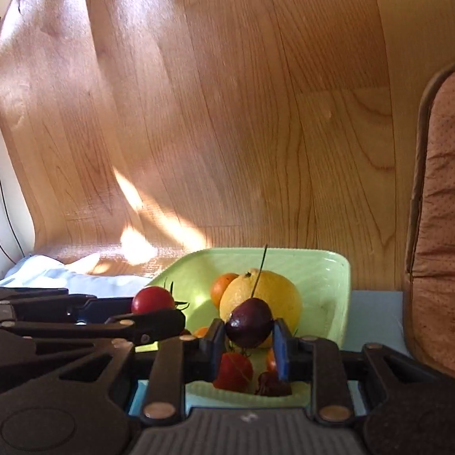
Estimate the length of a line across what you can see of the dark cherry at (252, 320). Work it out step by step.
True span ~ 2.5 cm
Edges: (235, 344), (265, 303)
Span in pixels = sqrt((265 - 235)**2 + (344 - 303)**2) = 51 px
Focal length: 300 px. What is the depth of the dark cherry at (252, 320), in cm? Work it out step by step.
Depth = focal length * true span / span in pixels = 300 * 2.5 / 51 = 14.7 cm
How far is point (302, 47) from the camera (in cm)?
21.4
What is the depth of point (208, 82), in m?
0.264
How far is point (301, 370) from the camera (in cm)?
9.4
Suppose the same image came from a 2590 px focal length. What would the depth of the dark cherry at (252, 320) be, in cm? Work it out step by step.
Depth = focal length * true span / span in pixels = 2590 * 2.5 / 51 = 127.0 cm
